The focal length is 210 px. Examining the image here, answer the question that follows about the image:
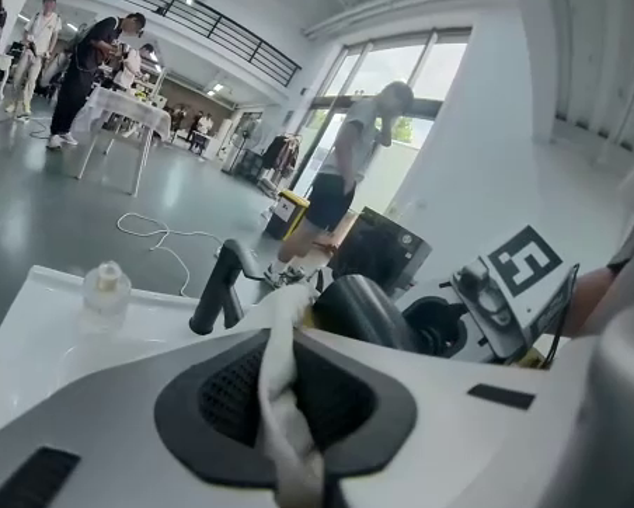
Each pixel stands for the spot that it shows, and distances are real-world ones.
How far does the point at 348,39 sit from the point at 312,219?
5346mm

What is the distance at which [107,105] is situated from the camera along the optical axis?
2.485 feet

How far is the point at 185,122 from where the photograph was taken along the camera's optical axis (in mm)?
5009

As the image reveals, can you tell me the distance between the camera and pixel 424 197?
7.514ft

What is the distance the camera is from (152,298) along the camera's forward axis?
0.983 ft

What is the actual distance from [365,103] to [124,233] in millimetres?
1663

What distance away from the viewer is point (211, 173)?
344.6cm

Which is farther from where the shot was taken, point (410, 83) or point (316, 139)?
point (316, 139)

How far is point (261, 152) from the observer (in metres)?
4.901

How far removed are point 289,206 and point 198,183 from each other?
4.852ft

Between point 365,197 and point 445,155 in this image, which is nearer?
point 445,155

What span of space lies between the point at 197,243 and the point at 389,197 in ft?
8.412

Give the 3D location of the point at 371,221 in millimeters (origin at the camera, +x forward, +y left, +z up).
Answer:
(1776, -458, 271)

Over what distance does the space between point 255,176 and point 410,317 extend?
5.264 m

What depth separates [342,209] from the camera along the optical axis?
51.46 inches

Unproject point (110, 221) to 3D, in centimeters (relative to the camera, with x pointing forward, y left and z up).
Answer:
(91.9, 127.0, 17.0)

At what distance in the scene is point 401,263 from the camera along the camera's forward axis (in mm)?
1589

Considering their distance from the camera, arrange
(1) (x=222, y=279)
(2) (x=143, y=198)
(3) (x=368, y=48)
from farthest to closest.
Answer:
(3) (x=368, y=48)
(2) (x=143, y=198)
(1) (x=222, y=279)

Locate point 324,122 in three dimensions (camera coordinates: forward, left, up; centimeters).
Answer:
(391.8, -24.3, 270.1)

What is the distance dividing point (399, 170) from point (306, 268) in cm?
201.1

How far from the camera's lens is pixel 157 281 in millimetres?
874

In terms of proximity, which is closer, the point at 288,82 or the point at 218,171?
the point at 218,171

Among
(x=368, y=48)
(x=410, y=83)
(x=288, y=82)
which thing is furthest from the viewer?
(x=288, y=82)
